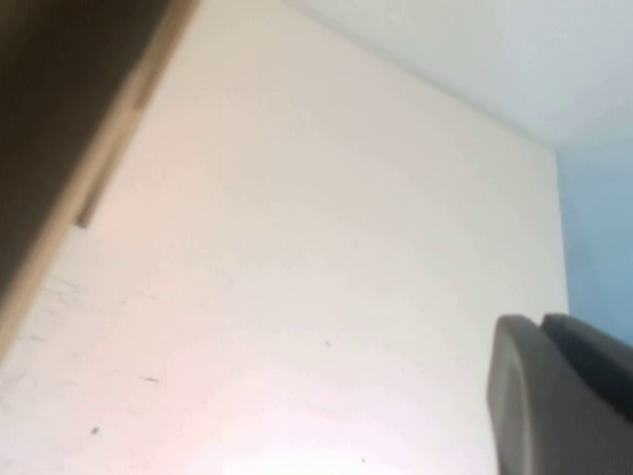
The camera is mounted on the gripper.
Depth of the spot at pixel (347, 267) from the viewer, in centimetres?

Approximately 52.9 cm

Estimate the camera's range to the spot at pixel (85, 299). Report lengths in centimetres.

Approximately 41.6 cm

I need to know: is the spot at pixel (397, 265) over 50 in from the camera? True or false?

False

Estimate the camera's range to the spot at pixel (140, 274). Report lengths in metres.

Approximately 0.441 m

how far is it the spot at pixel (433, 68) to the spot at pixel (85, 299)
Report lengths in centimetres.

Approximately 47.5 cm

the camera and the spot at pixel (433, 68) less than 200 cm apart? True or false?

True

